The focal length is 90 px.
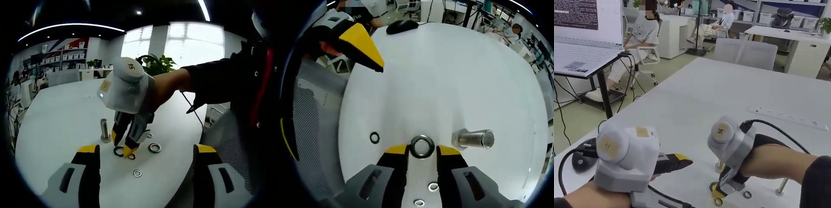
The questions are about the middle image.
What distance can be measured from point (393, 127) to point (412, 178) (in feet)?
0.281

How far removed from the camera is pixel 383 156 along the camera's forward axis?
7.4 cm

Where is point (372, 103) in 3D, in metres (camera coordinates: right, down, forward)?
(-0.079, -0.005, 0.146)

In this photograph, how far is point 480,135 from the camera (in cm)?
6.8

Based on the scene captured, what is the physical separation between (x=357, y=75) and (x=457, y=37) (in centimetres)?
30.8

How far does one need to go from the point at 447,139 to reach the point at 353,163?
173 millimetres

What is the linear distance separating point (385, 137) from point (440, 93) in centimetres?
11.3

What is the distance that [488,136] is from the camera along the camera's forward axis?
0.062 metres

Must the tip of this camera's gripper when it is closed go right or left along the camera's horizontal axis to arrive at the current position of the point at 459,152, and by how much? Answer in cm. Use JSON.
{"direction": "right", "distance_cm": 3.9}

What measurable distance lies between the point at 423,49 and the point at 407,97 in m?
0.130

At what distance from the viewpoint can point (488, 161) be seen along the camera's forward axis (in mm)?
107

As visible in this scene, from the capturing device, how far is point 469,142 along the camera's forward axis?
0.275 feet

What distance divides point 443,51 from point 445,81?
0.291ft

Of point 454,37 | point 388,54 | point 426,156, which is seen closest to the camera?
point 426,156

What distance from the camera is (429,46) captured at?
0.192 meters

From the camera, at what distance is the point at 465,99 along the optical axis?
145 mm

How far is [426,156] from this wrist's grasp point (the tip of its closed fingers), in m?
0.015

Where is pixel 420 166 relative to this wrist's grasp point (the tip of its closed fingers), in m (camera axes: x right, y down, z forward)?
(-0.002, 0.026, -0.012)

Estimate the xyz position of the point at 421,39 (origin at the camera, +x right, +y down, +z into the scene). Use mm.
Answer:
(9, -184, 204)

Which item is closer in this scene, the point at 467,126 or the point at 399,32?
the point at 467,126

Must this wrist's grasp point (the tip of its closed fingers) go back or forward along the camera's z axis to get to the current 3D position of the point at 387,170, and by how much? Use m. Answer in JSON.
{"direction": "back", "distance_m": 0.073}

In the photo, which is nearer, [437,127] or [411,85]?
[437,127]

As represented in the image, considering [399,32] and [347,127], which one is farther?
[399,32]

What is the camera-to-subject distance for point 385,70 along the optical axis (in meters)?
0.169

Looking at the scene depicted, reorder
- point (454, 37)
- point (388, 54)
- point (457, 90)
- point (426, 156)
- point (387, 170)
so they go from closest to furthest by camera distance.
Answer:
point (387, 170)
point (426, 156)
point (457, 90)
point (388, 54)
point (454, 37)

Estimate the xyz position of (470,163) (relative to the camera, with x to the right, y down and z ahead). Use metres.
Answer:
(0.084, 0.093, 0.110)

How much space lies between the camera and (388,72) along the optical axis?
16.6 cm
